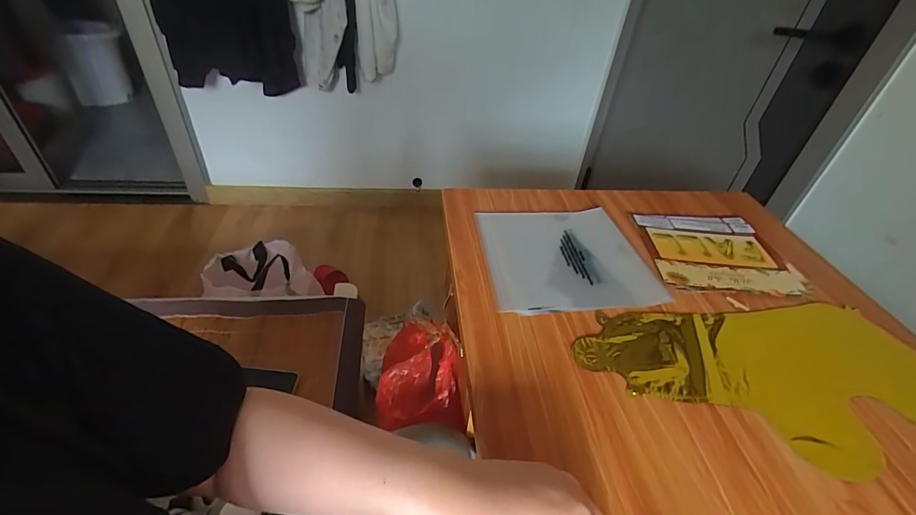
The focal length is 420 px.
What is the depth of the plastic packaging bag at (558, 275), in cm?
56.4
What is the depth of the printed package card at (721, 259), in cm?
60.3
